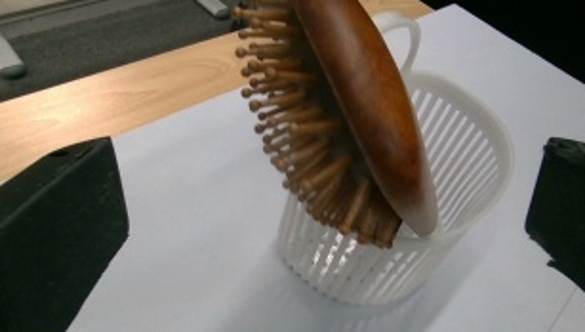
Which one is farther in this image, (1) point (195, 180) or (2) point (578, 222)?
(1) point (195, 180)

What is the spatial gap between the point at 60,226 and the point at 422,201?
7.5cm

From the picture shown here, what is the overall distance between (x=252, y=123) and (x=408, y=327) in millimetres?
198

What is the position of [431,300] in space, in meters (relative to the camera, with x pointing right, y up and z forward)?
(0.092, -0.088, 0.265)

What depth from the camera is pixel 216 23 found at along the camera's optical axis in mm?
1657

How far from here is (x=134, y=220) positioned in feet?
0.879

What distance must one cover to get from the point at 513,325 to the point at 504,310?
11 millimetres

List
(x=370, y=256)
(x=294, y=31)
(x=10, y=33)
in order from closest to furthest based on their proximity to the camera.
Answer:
(x=294, y=31) → (x=370, y=256) → (x=10, y=33)

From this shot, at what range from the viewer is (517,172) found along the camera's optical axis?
1.197ft

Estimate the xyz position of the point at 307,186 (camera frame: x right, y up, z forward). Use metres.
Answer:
(0.004, -0.005, 0.108)

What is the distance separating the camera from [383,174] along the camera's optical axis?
0.091m

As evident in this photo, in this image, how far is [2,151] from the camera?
31.1 centimetres

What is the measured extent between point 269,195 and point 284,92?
7.60 inches

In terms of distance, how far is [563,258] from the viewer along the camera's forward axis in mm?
80

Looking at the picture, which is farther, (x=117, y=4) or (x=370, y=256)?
(x=117, y=4)

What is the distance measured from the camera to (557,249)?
0.081 meters

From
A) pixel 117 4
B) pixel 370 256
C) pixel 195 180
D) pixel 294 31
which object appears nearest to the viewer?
pixel 294 31

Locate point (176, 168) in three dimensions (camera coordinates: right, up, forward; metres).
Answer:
(-0.084, -0.002, 0.303)

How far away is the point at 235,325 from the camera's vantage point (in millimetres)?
233

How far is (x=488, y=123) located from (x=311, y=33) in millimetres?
195

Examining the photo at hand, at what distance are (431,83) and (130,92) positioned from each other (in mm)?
259

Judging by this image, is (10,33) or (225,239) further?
(10,33)

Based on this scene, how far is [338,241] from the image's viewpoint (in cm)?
21.0
